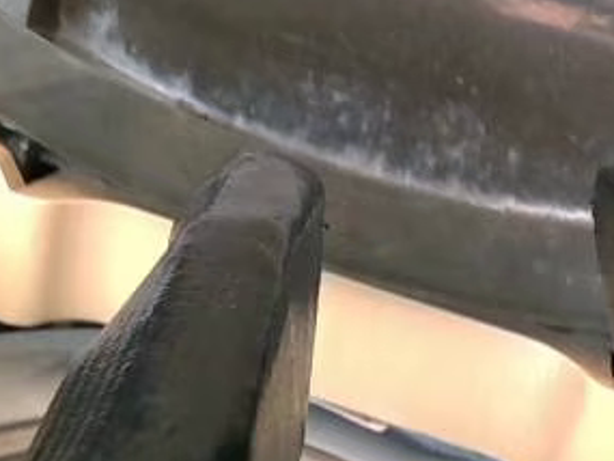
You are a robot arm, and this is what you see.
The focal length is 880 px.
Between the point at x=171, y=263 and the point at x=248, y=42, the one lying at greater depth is the point at x=248, y=42.
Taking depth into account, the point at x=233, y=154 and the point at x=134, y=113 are fifty-one millimetres apart.
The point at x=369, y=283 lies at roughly three hundred ninety-five millimetres from the camera.
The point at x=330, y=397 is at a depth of four hundred twenty-seven millimetres.
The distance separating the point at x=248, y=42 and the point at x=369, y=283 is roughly one hundred nineteen millimetres.
